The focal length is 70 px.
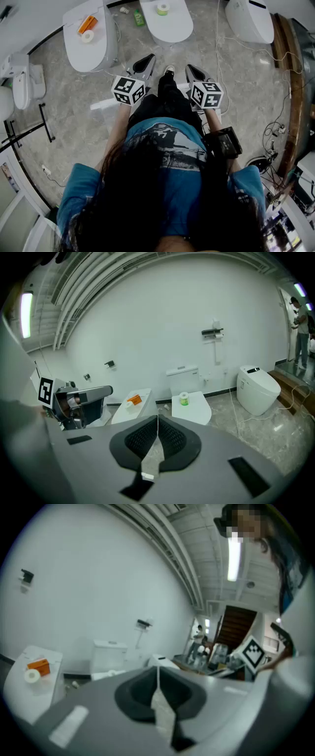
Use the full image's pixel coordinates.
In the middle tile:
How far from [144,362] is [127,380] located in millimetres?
535

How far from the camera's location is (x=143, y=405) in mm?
821

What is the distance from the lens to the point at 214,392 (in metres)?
1.144

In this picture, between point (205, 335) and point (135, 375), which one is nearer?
point (205, 335)

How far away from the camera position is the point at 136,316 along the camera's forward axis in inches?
35.81

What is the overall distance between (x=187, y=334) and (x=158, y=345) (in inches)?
17.54

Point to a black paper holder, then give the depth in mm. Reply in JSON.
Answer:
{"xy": [212, 332], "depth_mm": 763}

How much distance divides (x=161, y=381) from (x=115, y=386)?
1.075 metres

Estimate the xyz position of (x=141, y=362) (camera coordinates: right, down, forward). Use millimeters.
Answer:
(-278, -262, 1206)

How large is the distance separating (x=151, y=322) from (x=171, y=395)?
1274mm

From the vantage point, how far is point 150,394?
1035 mm

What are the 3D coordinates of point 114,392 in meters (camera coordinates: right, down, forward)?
(-1.034, 0.334, 1.640)

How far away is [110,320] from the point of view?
0.982m

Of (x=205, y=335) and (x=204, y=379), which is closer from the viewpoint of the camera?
(x=205, y=335)

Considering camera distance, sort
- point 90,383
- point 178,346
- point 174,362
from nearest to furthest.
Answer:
point 178,346
point 174,362
point 90,383

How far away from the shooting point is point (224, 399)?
3.328ft

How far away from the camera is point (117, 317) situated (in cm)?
94.7

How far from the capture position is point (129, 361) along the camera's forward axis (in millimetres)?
1239
